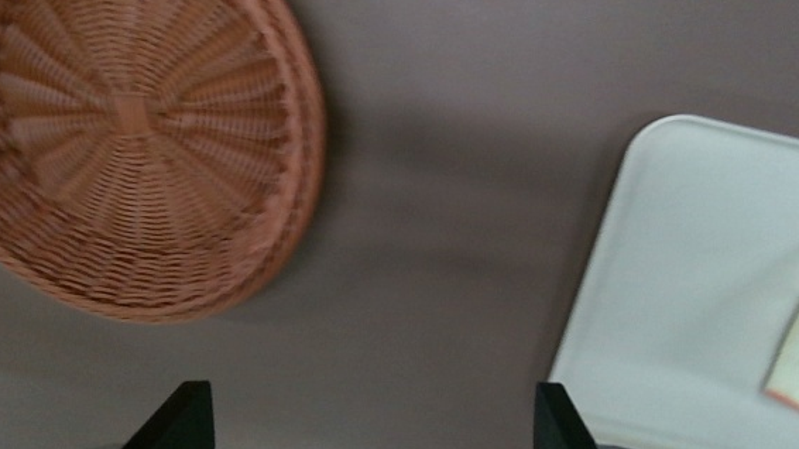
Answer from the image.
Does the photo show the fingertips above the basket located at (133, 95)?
no
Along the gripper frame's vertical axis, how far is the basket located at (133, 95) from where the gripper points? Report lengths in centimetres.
up: 9.8
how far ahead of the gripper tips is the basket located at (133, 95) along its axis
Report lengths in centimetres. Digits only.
24.5
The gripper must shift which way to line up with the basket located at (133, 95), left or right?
left
